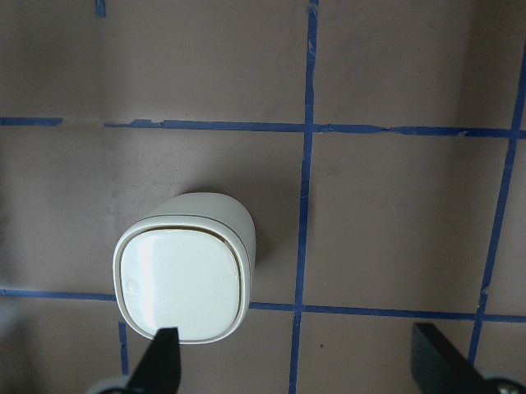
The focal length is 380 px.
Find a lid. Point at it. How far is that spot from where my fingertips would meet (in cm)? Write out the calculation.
Where the fingertips would meet: at (293, 337), depth: about 16.0 cm
Lid: at (179, 272), depth: about 35.6 cm
Ahead = object depth - fingertip depth = 35.6 - 16.0 = 19.6 cm
Right of the fingertips: about -9.4 cm
Down from the fingertips: about 1.4 cm
Distance = sqrt(ahead^2 + right^2 + down^2) = sqrt(19.6^2 + (-9.4)^2 + 1.4^2) = 21.8 cm
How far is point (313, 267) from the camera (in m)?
0.490
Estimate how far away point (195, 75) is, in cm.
44.1
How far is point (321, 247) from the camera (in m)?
0.483
